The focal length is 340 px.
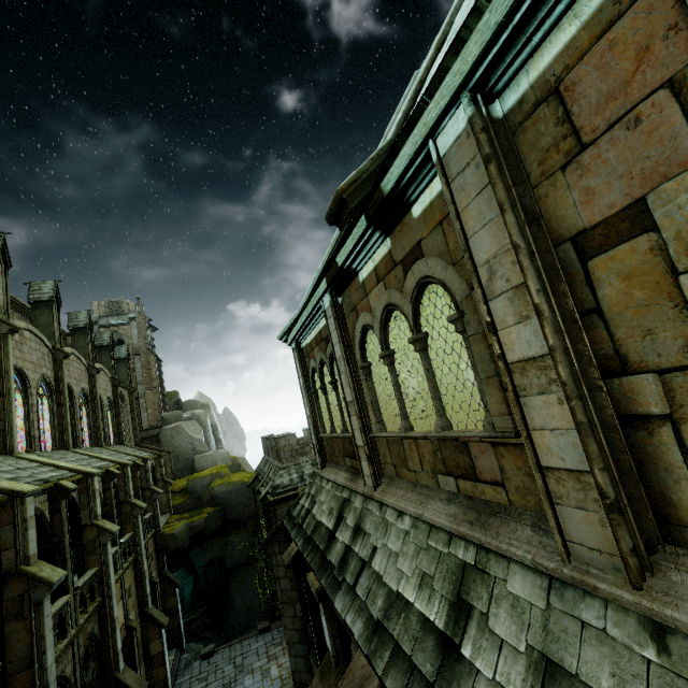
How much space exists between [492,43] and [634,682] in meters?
4.30

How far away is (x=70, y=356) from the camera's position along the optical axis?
2478cm

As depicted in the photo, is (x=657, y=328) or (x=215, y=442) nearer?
(x=657, y=328)

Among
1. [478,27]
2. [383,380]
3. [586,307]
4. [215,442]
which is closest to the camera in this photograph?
[586,307]

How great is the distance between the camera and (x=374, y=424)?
616 cm

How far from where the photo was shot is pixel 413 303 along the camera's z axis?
4422mm

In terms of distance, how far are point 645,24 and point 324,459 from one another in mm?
9594

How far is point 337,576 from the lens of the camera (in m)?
5.82

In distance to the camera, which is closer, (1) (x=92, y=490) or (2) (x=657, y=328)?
(2) (x=657, y=328)

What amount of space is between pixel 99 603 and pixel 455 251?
20.4 m

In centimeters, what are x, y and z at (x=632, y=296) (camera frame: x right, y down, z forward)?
(180, -30, 215)

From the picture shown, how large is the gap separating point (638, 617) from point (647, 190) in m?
2.60

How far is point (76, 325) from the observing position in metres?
27.9

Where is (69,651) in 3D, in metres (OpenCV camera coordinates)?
(-9.82, 11.02, 12.30)

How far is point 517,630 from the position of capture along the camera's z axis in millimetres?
2783

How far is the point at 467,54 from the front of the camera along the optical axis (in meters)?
2.72

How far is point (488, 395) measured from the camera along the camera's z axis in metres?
3.41

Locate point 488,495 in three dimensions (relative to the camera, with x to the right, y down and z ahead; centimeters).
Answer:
(154, 161, 368)

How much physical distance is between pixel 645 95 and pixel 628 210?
61 cm

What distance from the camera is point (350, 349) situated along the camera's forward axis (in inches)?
261

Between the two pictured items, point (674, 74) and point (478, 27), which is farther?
point (478, 27)

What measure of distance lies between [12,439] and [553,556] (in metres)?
21.5

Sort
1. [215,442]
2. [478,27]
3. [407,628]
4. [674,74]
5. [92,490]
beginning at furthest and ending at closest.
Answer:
[215,442] → [92,490] → [407,628] → [478,27] → [674,74]
